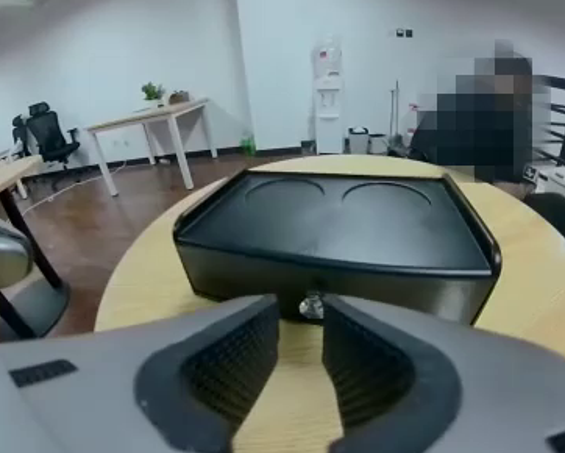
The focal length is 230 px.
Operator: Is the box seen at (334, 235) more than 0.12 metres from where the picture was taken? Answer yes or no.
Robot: Yes
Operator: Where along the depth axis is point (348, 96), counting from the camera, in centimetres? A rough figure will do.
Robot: 239 centimetres
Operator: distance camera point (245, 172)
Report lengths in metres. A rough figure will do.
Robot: 0.28 metres
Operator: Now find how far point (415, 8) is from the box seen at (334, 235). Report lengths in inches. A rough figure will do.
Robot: 126 inches
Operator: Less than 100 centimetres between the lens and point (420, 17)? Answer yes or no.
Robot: No
